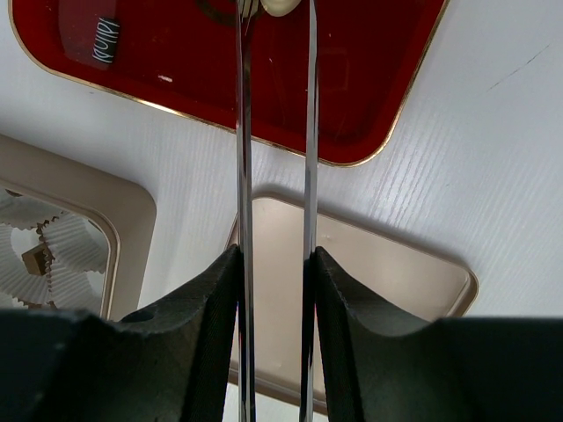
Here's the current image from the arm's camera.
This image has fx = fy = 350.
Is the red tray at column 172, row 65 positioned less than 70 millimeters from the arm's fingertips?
no
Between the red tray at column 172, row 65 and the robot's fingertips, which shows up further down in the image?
the robot's fingertips
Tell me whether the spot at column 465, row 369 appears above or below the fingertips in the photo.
below
